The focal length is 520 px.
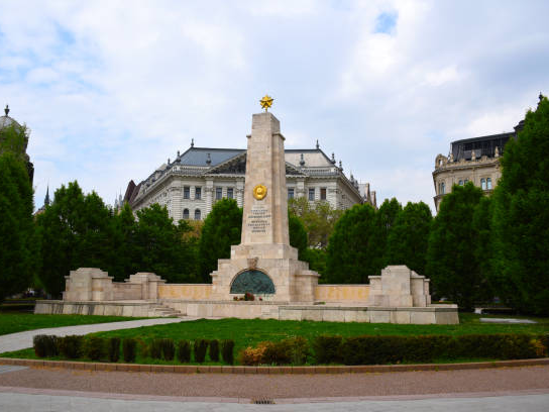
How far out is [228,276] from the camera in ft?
102

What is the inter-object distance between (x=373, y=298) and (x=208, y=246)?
72.9 feet

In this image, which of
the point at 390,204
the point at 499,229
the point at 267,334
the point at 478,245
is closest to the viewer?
the point at 267,334

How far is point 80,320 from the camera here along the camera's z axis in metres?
23.6

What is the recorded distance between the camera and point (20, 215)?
3437 cm

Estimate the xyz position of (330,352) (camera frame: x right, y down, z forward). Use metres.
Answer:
(1.42, 3.72, 13.30)

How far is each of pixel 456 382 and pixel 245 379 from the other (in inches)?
184

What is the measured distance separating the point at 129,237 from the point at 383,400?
40.5 meters

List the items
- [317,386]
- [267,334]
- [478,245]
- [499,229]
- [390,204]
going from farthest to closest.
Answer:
[390,204], [478,245], [499,229], [267,334], [317,386]

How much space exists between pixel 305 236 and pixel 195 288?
62.2ft

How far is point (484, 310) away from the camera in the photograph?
131ft

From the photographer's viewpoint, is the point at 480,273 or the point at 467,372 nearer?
the point at 467,372

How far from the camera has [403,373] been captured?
42.1 ft

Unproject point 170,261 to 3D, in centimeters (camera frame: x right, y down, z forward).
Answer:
(-939, 494, 4681)

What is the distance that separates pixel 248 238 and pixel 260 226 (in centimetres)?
107

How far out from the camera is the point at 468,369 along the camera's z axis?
13255 mm

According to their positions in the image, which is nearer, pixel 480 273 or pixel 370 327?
pixel 370 327

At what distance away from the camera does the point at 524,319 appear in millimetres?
30817

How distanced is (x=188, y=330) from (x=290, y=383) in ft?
28.0

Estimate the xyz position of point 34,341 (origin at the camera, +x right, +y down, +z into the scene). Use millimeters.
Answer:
(-6551, 3711, 14160)

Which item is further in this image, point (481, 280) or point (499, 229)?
point (481, 280)

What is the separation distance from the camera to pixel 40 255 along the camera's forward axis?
130ft

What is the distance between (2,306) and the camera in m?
36.5
